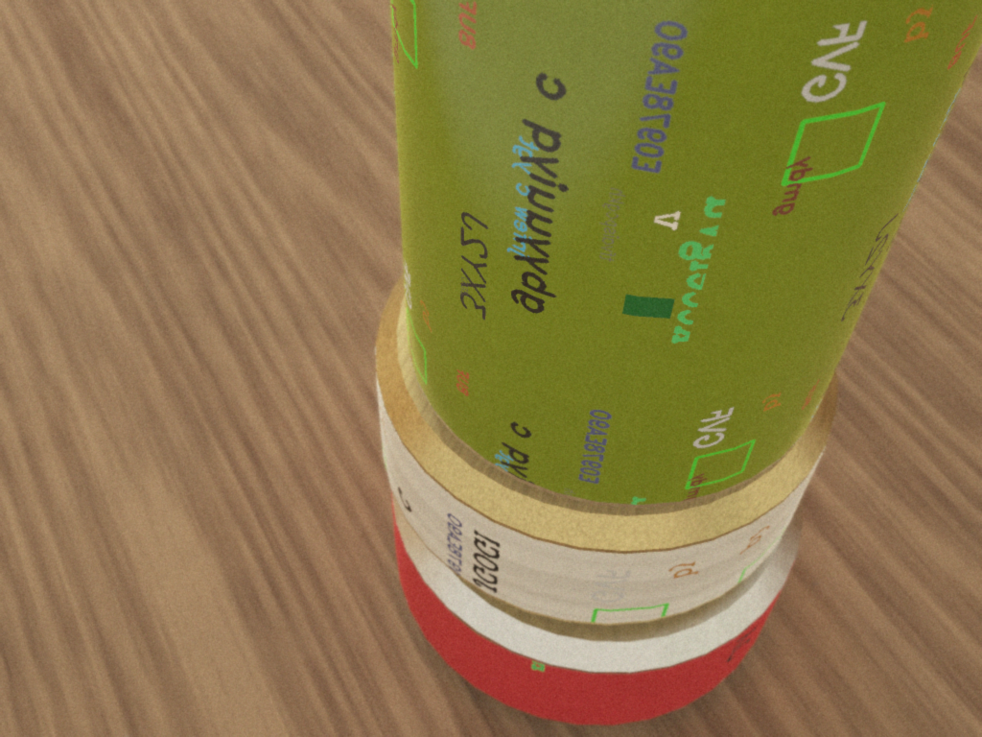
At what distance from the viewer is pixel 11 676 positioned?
22.2 centimetres

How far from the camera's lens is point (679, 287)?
0.417 ft

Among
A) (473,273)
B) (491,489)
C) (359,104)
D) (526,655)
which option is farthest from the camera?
(359,104)

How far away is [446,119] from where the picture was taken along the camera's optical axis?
12.6 cm

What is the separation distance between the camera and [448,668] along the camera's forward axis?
0.23 metres

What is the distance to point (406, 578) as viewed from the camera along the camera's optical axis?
22.1cm

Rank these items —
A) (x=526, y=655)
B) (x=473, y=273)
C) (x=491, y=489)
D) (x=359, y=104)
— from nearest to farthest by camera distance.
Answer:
(x=473, y=273) < (x=491, y=489) < (x=526, y=655) < (x=359, y=104)

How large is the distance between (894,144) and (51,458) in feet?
0.69

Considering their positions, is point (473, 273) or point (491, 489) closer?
point (473, 273)

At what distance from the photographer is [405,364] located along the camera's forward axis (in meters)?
0.19

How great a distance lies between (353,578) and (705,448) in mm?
110

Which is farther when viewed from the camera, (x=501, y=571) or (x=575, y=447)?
(x=501, y=571)

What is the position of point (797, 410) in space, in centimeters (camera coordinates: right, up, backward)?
(4.6, -0.6, -16.0)

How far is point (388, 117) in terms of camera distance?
0.34 m

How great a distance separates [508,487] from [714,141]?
78 mm

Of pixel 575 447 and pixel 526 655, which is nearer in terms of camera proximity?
pixel 575 447

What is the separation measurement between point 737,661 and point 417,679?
0.07m

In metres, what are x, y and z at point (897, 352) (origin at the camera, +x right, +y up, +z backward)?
(0.109, 0.004, -0.285)

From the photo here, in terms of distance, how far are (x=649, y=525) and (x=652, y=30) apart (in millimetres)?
90

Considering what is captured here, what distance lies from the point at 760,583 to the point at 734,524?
35 mm

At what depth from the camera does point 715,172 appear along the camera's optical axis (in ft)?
0.37

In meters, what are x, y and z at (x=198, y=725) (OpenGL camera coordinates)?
(-0.060, -0.073, -0.217)

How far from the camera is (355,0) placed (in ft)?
1.26
